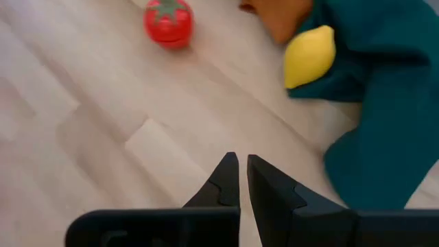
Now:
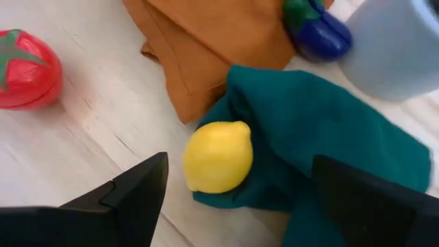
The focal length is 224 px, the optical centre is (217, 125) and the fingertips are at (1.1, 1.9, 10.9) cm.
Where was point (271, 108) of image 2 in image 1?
[348, 10]
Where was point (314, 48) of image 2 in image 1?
out of view
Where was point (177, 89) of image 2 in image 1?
[272, 22]
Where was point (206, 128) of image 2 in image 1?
[299, 37]
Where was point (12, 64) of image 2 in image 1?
[176, 12]
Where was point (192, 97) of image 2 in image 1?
[284, 25]
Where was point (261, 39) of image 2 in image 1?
out of view
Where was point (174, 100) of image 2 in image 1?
[271, 31]
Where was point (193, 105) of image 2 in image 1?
[285, 30]
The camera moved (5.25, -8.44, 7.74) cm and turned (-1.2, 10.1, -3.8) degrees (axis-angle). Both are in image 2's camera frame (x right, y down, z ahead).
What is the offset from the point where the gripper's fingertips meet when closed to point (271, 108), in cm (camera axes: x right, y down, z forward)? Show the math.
Same point in image 1: (348, 10)
Lens distortion: small
Corrected for the turn = (348, 10) rotated by (1.2, -10.1, 3.8) degrees = (307, 21)
Parallax in y = 21 − 108 = -87 px
Pixels from centre = 21 − 125 = -104 px
Depth = (focal length × move down − pixels from centre × move ahead) ÷ parallax = (224 × (-8.44) − (-104) × 7.74) ÷ (-87) = (-1890.56 − (-804.96)) ÷ (-87) = -1085.6 ÷ (-87) = 12.5 cm
Right of the camera = (x − centre x) × depth ÷ focal length = (271 − 217) × 12.5 ÷ 224 = 3.0 cm
Down from the camera = (y − centre y) × depth ÷ focal length = (108 − 125) × 12.5 ÷ 224 = -0.9 cm
Offset = (right, down, depth) − fingertips = (3.0, -0.9, 12.5) − (1.1, 1.9, 10.9) = (1.9, -2.8, 1.6) cm
Between the fingers? no
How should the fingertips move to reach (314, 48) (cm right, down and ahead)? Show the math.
Same point in image 1: out of view, so can't triangulate
Estimated depth ≈ 17.5 cm
Right of the camera = (x − centre x) × depth ÷ focal length = (314 − 217) × 17.5 ÷ 224 = 7.6 cm
Down from the camera = (y − centre y) × depth ÷ focal length = (48 − 125) × 17.5 ÷ 224 = -6.0 cm
Offset = (right, down, depth) − fingertips = (7.6, -6.0, 17.5) − (1.1, 1.9, 10.9) = (6.5, -7.9, 6.6) cm
Between the fingers? no
